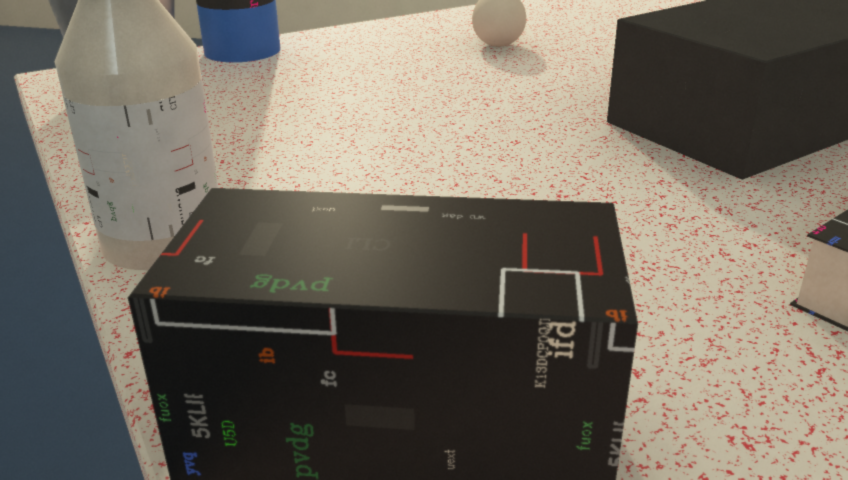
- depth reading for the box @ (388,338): 0.205 m
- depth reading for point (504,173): 0.440 m
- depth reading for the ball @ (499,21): 0.618 m
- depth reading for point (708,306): 0.328 m
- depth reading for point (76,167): 0.455 m
